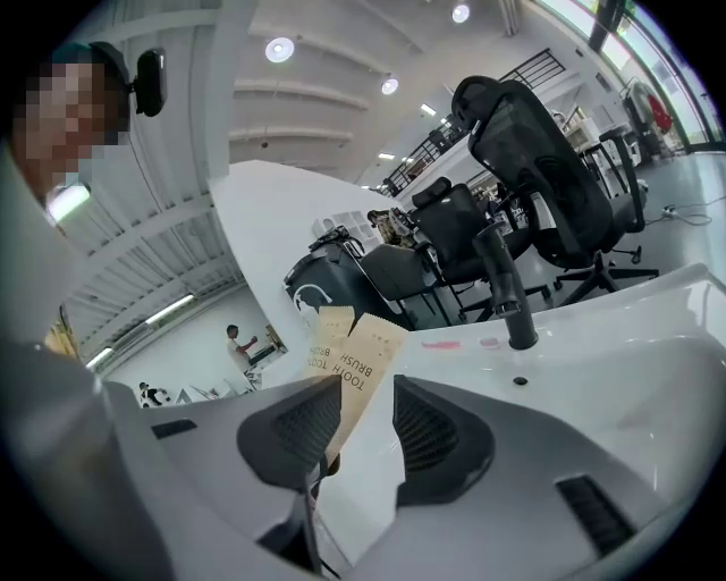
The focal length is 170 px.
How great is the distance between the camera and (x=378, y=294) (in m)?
1.328

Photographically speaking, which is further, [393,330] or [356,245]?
[356,245]

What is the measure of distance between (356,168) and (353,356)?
23.440 feet

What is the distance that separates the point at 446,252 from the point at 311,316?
1.023 metres

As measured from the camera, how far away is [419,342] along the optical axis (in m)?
0.394

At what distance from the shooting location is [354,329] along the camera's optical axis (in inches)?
5.83

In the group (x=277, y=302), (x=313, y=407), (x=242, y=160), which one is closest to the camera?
(x=313, y=407)

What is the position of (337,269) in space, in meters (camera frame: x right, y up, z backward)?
(-0.188, 0.152, -1.184)

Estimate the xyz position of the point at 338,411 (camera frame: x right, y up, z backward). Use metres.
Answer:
(-0.017, -0.082, -0.102)

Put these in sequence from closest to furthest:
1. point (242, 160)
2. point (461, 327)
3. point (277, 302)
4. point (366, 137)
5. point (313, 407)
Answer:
point (313, 407) < point (461, 327) < point (277, 302) < point (242, 160) < point (366, 137)

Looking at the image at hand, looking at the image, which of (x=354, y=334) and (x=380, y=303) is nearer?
(x=354, y=334)

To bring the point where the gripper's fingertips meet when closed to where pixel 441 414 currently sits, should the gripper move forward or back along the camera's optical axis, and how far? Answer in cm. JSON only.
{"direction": "back", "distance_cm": 4.5}

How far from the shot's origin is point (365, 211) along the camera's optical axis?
3.207 meters

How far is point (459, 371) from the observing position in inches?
10.05

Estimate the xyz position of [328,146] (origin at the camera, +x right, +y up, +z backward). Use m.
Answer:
(-1.225, 4.924, -4.771)

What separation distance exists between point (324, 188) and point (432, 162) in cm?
373.5

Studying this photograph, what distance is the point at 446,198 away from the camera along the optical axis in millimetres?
1148

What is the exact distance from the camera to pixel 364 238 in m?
2.892

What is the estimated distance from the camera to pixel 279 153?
408.1 centimetres

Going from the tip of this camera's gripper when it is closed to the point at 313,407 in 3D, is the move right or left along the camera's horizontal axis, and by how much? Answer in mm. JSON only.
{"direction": "left", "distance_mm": 20}

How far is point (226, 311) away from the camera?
140.41 inches

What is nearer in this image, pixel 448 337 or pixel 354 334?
pixel 354 334

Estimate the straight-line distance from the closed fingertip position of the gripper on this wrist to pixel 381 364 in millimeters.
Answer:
27

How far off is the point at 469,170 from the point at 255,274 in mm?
5979

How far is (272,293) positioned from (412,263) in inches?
45.76

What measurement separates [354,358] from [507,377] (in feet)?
0.755

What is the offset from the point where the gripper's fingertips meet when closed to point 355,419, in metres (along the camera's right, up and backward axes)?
(0.000, -0.045, -0.007)
